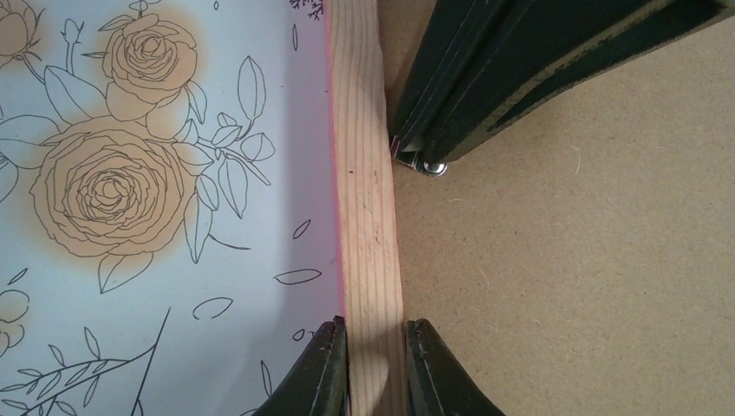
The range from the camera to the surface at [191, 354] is 10 centimetres.
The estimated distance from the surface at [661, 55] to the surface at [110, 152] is 18 centimetres.
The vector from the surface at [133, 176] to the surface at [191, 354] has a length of 5 centimetres.
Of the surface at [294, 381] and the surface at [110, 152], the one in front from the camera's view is the surface at [294, 381].
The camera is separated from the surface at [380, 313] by 9 centimetres.
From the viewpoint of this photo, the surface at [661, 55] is 12 centimetres away.
